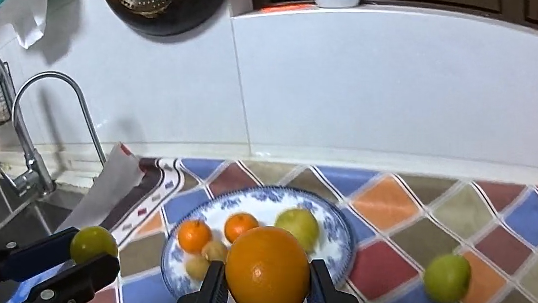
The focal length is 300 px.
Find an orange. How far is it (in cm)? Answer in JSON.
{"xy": [266, 269], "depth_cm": 10.4}
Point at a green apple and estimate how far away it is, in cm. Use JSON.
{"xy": [299, 222], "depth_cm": 30.9}
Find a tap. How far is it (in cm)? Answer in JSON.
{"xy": [36, 177], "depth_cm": 53.3}
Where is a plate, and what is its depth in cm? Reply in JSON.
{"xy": [263, 202], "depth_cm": 41.0}
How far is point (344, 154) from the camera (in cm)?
40.7
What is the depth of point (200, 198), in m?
0.452
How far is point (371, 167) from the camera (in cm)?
38.9
